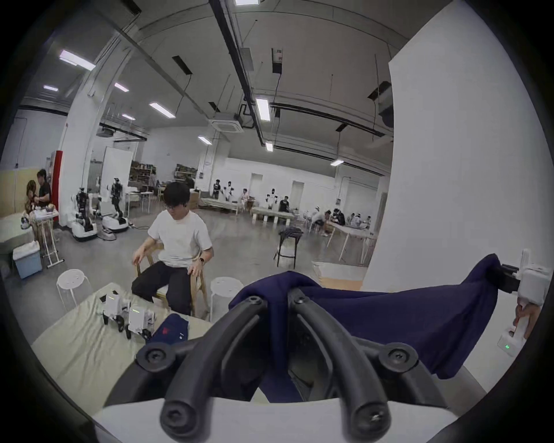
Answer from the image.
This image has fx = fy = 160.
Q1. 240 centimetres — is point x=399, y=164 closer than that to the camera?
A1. Yep.

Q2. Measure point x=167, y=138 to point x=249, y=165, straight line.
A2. Close to 448.0 centimetres.

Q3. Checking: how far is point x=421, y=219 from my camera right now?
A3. Depth: 76.0 centimetres.

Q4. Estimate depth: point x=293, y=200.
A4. It's roughly 736.3 centimetres from the lens.

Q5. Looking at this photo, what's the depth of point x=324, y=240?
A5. Roughly 569.4 centimetres.

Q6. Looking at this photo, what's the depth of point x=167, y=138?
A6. About 616.8 centimetres.

